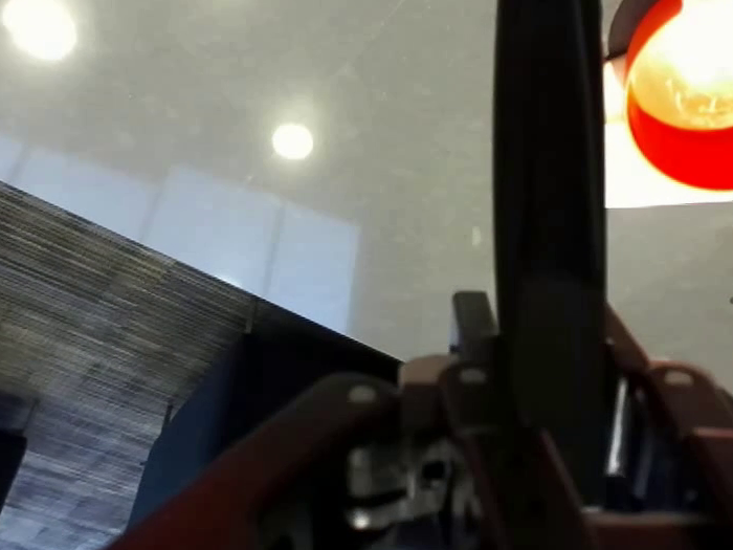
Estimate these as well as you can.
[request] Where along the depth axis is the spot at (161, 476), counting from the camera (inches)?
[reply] 92.9 inches
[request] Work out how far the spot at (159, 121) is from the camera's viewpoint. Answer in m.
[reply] 0.431 meters
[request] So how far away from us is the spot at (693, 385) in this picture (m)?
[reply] 0.125 meters
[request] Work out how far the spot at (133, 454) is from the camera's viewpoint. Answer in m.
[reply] 3.160 meters
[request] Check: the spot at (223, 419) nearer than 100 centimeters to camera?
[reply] no
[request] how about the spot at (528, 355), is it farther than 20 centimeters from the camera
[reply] no
